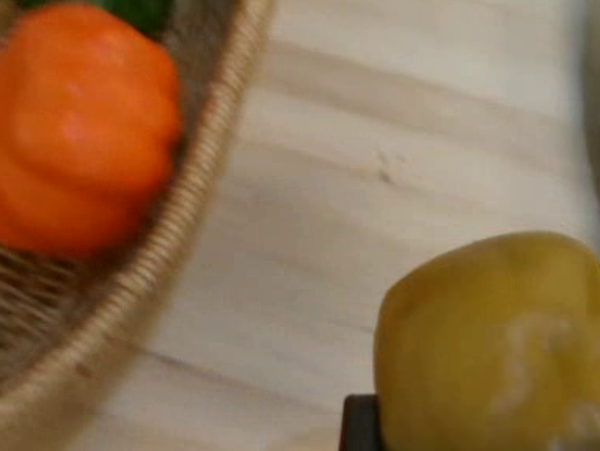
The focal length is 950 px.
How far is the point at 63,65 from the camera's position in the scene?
11.58 inches

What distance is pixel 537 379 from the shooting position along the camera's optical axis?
151mm

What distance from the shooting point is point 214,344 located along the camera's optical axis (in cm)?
34.0

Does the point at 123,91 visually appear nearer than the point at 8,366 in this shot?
Yes

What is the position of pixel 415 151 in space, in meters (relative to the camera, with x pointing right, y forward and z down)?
(0.045, 0.373, -0.029)

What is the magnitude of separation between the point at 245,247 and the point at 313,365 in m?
0.052

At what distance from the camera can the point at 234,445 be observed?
1.068 feet

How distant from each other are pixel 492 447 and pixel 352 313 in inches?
7.84

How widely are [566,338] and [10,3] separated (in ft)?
1.000

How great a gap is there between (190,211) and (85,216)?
3.9 cm

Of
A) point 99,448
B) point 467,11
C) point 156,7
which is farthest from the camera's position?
point 467,11

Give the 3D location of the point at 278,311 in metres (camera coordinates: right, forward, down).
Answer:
(-0.008, 0.346, 0.032)

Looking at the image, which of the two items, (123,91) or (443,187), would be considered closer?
(123,91)

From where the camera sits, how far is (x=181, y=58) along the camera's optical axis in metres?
0.380

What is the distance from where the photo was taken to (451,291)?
16.6cm

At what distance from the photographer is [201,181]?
0.929 ft

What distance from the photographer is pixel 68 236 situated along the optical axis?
0.998ft

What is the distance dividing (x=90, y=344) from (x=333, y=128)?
0.154 meters

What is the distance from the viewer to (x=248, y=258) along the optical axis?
1.162ft

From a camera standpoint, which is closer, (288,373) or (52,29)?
(52,29)

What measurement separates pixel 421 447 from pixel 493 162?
0.232 m

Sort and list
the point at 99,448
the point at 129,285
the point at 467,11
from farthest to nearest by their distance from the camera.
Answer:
the point at 467,11
the point at 99,448
the point at 129,285

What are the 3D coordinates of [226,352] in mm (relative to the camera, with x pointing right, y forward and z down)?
(-26, 339, 46)
